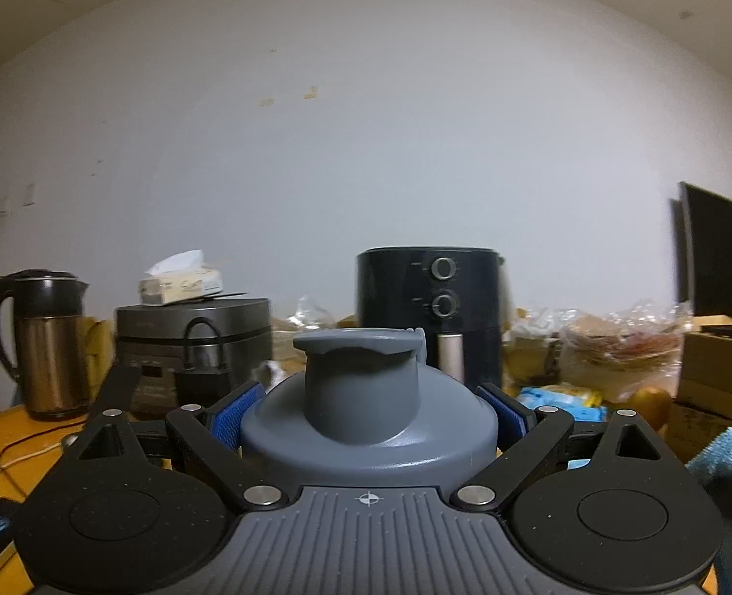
the grey lid at pixel 369,414 / pixel 472,364 distance (centimetres) ... 49.8
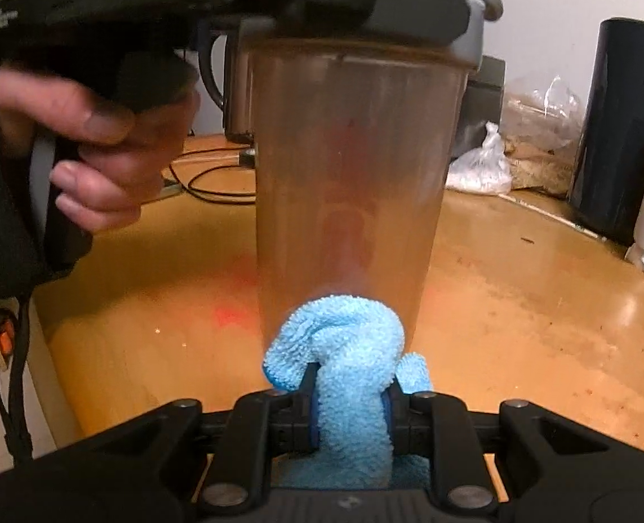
the container at pixel 350,146 / the bunched light-blue cloth at pixel 344,344 distance (centimetres) ... 6.2
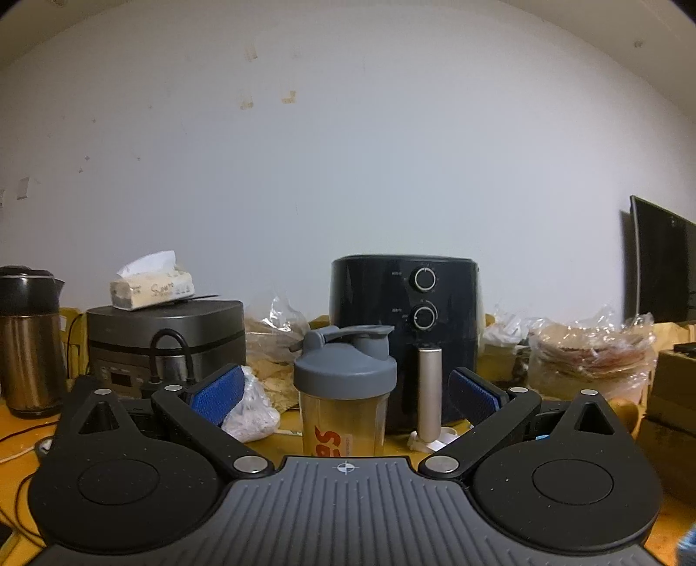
the tissue pack at pixel 150,281 / pixel 399,360 distance (centimetres) ... 38.5
